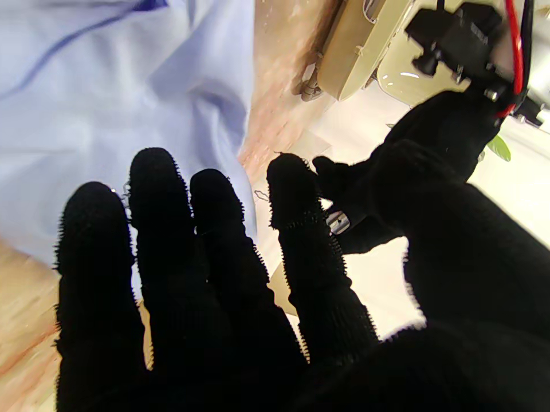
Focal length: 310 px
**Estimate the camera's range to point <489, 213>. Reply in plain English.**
Looking through the camera, point <489, 213> is about 6.6 centimeters away.

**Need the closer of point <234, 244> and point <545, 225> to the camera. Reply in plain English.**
Weighing point <234, 244> against point <545, 225> for camera distance, the nearer is point <234, 244>.

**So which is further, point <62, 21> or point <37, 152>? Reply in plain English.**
Comparing how far point <62, 21> and point <37, 152> are from the camera, the farther is point <37, 152>.

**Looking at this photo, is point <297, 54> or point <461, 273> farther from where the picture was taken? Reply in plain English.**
From the camera's viewpoint, the farther of point <297, 54> and point <461, 273> is point <297, 54>.

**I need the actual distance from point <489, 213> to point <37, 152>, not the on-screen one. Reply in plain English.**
From point <489, 213> to point <37, 152> it is 21.3 centimeters.

